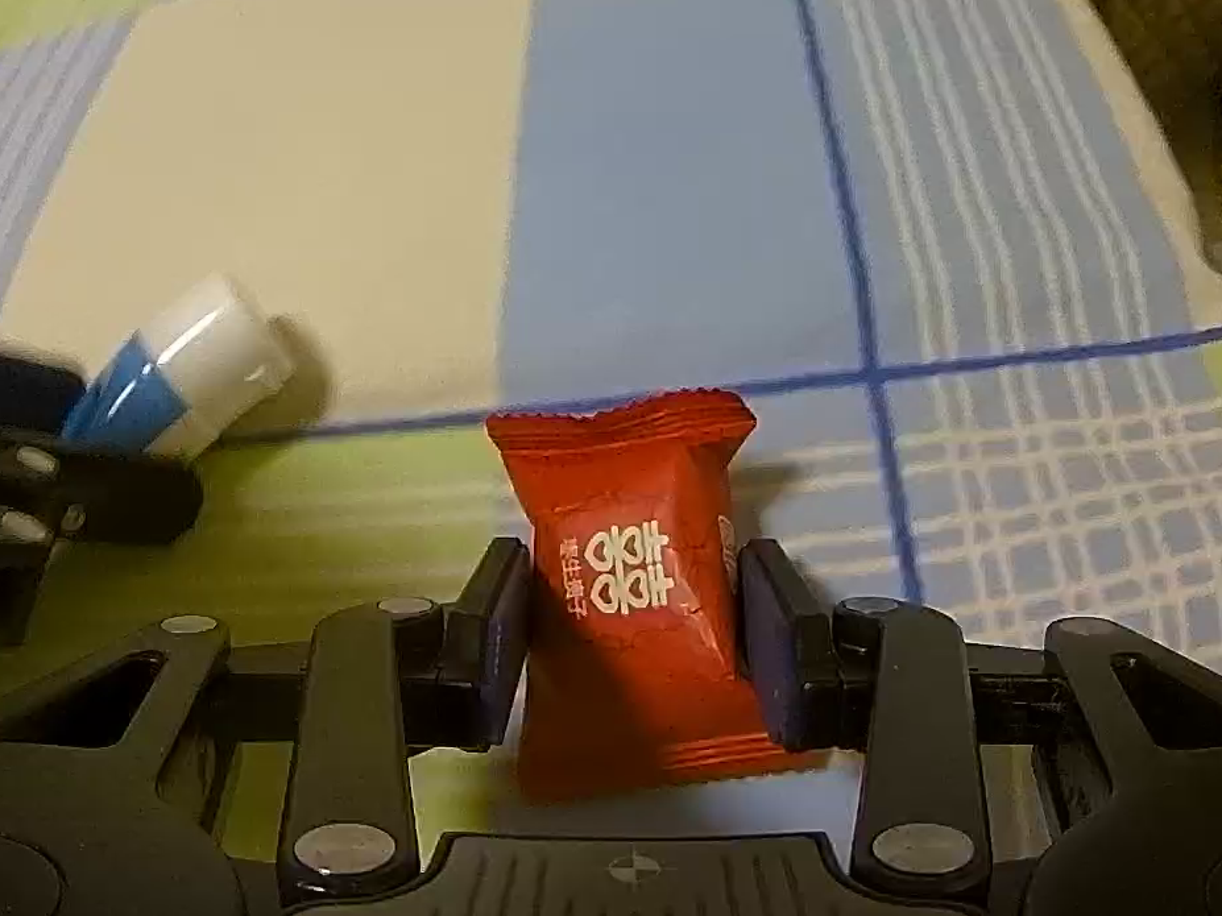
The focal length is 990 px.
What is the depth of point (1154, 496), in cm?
17.0
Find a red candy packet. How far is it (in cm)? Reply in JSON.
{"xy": [638, 697], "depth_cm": 12.8}
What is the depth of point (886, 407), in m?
0.19
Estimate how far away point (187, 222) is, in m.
0.24
